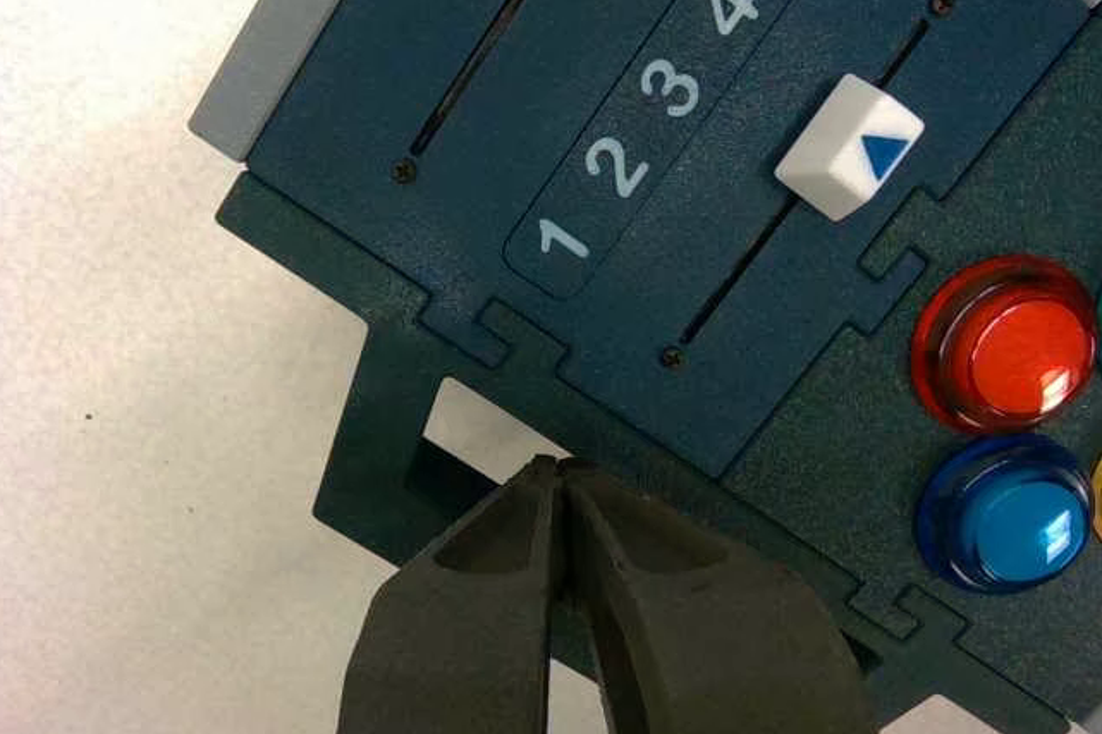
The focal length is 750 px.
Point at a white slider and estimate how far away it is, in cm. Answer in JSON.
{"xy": [850, 146], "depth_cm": 10.3}
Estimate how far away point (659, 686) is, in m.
0.073
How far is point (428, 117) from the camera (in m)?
0.110
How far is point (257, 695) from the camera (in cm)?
17.5
